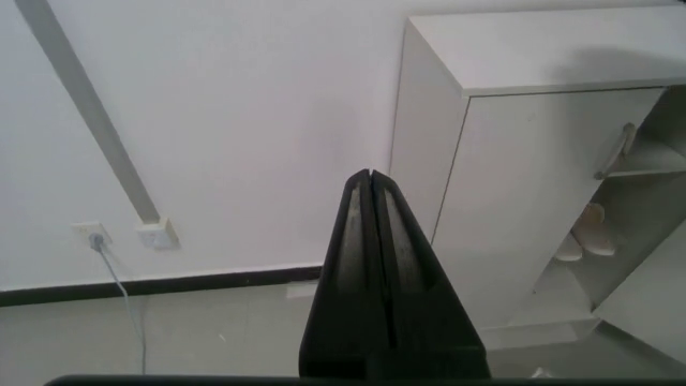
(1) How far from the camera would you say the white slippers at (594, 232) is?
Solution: Around 29.9in.
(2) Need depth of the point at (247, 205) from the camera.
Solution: Around 32.9in.
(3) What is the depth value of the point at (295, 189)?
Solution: Around 32.1in.
